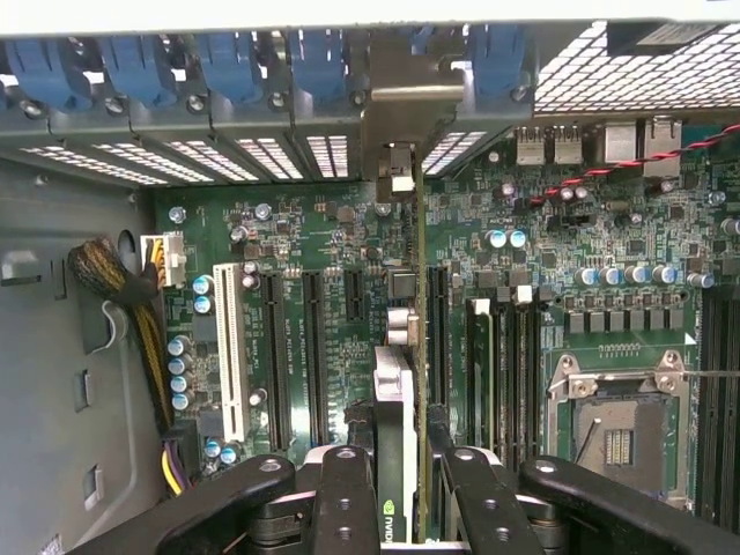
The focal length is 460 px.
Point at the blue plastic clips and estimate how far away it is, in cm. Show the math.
Location: (237, 64)
Edges: (204, 73), (253, 63)
Span in the image = sqrt((253 - 204)**2 + (73 - 63)**2) = 50 px
True span ~ 1.1 cm
Depth = focal length * true span / span in the image = 460 * 1.1 / 50 = 10.1 cm
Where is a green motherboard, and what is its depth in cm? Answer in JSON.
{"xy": [544, 219], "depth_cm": 22.8}
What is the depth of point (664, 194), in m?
0.229
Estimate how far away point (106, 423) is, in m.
0.184
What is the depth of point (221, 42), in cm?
9.7
